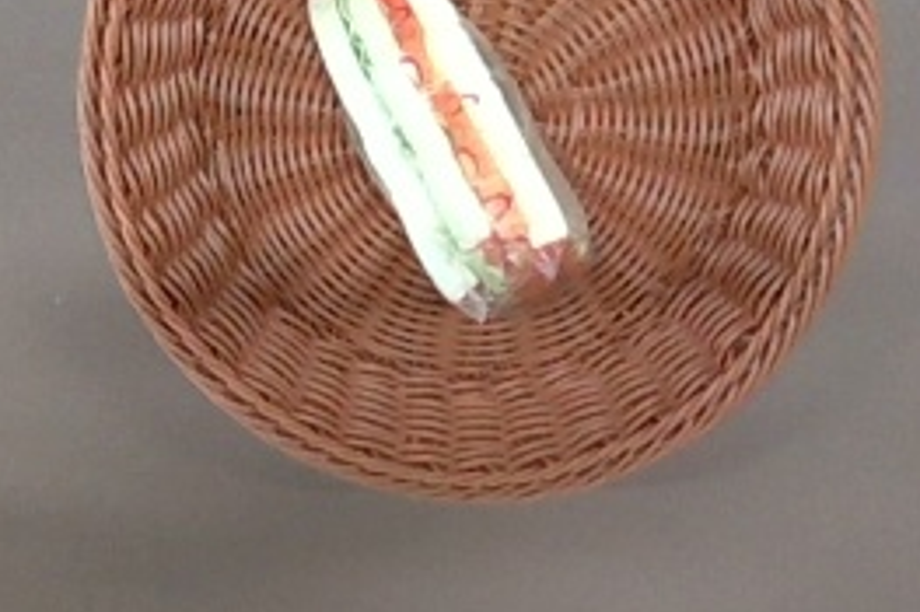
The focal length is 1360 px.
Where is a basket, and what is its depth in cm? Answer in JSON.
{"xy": [718, 225], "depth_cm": 54.6}
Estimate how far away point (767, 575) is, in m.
0.61
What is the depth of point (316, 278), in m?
0.56
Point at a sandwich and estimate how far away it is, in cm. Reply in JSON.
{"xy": [446, 127], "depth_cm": 45.9}
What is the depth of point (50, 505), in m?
0.61
